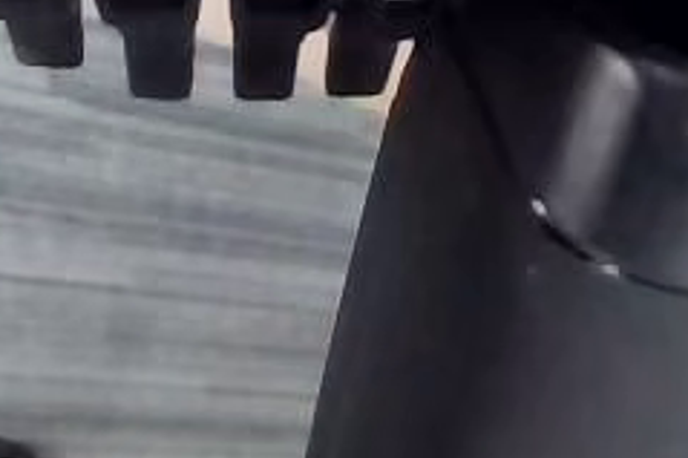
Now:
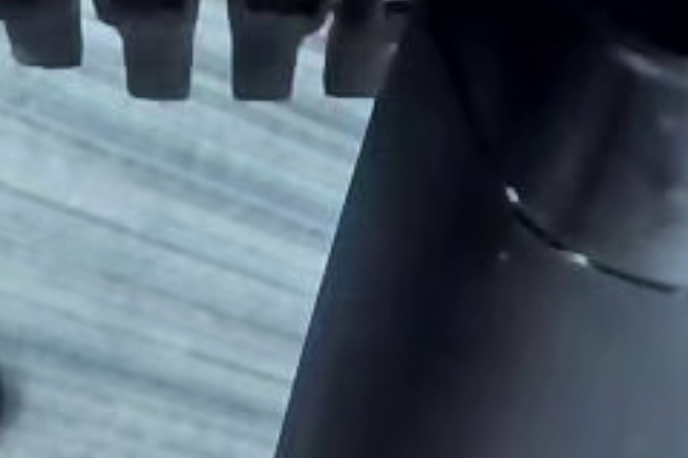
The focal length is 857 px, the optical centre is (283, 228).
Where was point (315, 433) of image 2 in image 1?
on the gripper
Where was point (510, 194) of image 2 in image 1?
on the gripper
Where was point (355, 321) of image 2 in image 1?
on the gripper
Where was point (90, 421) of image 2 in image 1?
out of view
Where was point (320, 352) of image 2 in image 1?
on the gripper
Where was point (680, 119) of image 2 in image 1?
on the gripper
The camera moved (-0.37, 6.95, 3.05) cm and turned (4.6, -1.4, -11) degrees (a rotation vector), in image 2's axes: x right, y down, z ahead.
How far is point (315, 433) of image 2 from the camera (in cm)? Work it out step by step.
In image 1: it moves with the camera, so can't triangulate
Depth by eye ≈ 5.3 cm
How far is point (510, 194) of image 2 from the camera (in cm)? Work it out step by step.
In image 1: it moves with the camera, so can't triangulate
Depth by eye ≈ 4.1 cm
